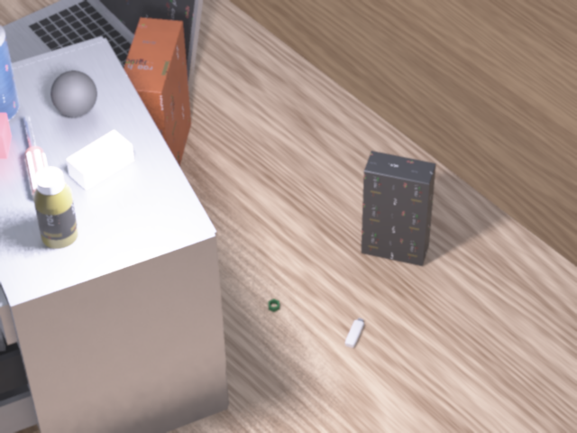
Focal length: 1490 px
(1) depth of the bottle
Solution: 1.64 m.
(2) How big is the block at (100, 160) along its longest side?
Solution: 0.08 m.
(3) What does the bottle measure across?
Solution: 0.04 m.
